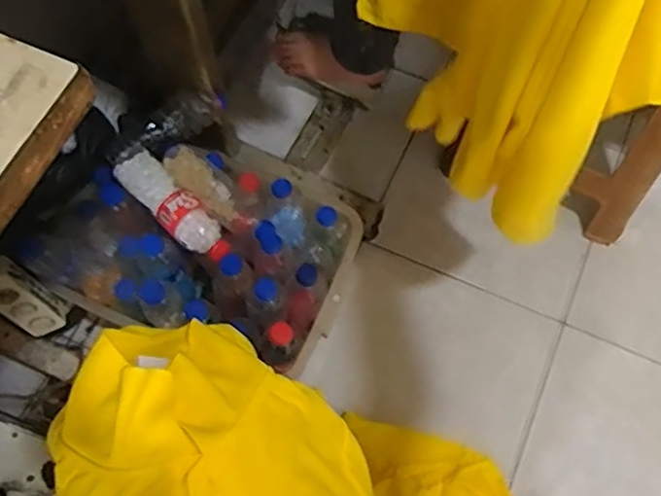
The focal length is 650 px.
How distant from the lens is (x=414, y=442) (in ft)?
3.458

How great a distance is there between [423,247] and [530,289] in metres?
0.210

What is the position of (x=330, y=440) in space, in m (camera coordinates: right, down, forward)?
(0.000, 0.183, 0.618)

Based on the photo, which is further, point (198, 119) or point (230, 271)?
point (198, 119)

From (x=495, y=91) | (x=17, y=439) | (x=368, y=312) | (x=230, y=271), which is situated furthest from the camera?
(x=368, y=312)

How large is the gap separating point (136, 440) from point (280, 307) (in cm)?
47.9

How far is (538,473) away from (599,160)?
0.613 metres

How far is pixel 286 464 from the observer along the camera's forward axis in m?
0.517

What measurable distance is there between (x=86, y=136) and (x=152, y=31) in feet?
0.802

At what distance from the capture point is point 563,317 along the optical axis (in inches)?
46.76

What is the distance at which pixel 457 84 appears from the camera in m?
0.691

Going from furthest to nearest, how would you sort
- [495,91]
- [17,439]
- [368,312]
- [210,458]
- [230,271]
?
[368,312] > [17,439] > [230,271] > [495,91] > [210,458]

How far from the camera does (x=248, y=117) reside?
4.363 ft

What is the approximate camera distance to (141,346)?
0.596 meters

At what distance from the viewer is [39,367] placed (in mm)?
1076

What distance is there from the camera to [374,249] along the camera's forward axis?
3.877 ft

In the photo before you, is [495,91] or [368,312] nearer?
[495,91]

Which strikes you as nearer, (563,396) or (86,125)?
(86,125)

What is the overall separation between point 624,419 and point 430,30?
0.675 meters

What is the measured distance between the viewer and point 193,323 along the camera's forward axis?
627mm

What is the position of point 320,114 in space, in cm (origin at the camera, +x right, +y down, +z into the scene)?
(-2.0, -26.2, 127.1)

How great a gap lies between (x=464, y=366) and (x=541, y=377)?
127 mm

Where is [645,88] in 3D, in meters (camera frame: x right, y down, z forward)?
(0.275, -0.140, 0.565)
